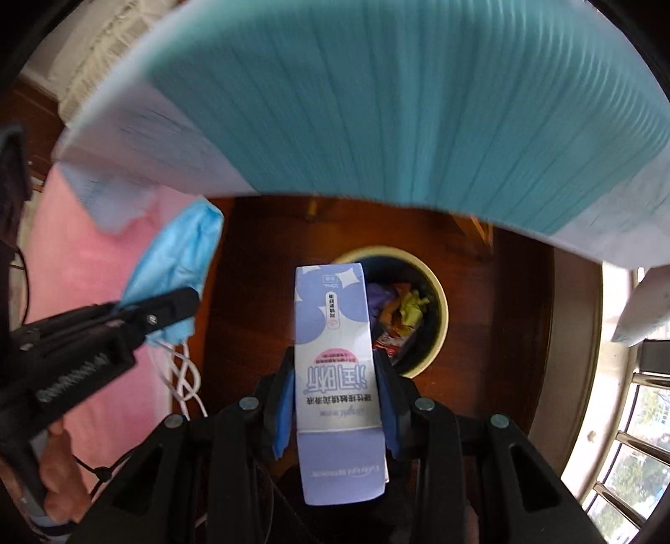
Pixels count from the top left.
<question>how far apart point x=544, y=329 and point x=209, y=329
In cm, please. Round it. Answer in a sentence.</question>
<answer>The segment joining point x=544, y=329 and point x=209, y=329 has a length of 102 cm.</answer>
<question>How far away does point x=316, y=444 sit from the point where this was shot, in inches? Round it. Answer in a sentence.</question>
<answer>Point x=316, y=444 lies at roughly 3 in from the camera.</answer>
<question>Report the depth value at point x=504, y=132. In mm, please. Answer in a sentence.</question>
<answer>Along the camera's viewing axis, point x=504, y=132 is 68 mm out.</answer>
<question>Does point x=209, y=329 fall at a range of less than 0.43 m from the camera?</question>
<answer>No</answer>
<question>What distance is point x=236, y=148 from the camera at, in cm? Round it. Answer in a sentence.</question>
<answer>Point x=236, y=148 lies at roughly 12 cm from the camera.</answer>
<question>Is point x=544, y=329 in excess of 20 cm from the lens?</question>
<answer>Yes</answer>
